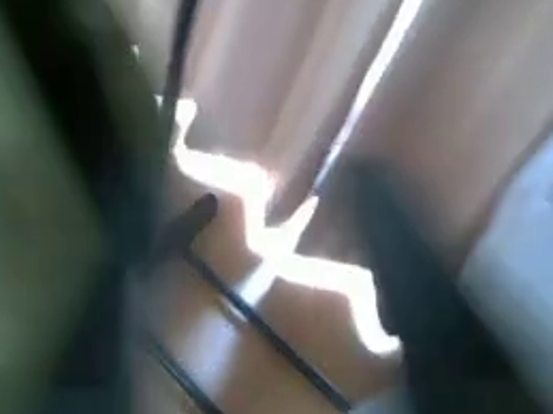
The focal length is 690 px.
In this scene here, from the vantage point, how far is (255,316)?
43.38 inches

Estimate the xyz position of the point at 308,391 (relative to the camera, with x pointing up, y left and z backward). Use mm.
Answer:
(-277, -45, -1060)

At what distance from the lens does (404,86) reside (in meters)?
0.889

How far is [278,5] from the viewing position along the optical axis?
0.932 meters

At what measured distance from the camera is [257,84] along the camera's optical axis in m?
1.065

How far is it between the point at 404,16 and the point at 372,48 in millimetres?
76

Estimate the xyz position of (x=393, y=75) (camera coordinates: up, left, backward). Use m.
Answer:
(0.166, -0.145, -0.892)

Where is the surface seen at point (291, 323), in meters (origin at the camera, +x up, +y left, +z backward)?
(-0.184, -0.020, -1.112)

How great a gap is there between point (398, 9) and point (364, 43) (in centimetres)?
7.5

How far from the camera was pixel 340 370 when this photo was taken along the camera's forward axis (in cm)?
108.8

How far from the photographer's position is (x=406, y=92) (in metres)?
0.891

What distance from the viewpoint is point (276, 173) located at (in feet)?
3.983

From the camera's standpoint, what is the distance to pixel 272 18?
952 millimetres

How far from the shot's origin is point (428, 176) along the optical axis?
0.974m
